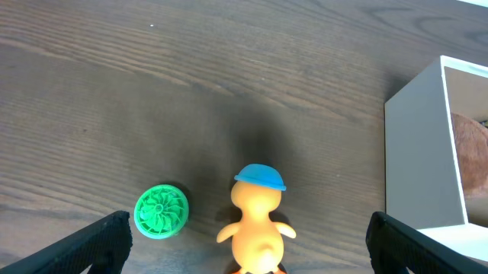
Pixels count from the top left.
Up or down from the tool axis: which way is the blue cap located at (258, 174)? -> It's down.
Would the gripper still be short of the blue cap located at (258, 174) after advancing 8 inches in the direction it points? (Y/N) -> N
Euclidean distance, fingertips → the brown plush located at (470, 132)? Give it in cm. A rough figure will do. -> Close to 28 centimetres.
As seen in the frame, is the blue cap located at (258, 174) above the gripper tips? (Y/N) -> Y.
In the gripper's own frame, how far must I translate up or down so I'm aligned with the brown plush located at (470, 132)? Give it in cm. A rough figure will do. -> You'd move 3 centimetres down.
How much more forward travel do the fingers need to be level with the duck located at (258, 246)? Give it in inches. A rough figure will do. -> Roughly 3 inches.
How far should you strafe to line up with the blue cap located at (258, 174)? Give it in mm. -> From here, 13 millimetres to the right.
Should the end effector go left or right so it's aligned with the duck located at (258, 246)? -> Right, I think.
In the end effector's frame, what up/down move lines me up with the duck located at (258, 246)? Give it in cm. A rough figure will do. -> Move 11 centimetres down.
